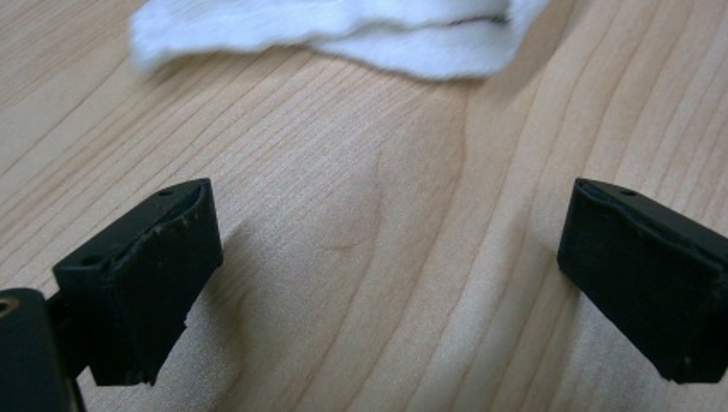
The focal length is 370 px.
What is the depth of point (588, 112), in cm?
11.5
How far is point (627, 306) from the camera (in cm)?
7.1
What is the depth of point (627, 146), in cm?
11.1
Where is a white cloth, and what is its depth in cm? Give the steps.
Position in the image: (431, 38)
Edge pixels: (131, 40), (521, 40)
Span in pixels = 521 - 131 = 390 px
True span: about 13.1 cm
Depth = focal length * true span / span in pixels = 370 * 13.1 / 390 = 12.4 cm
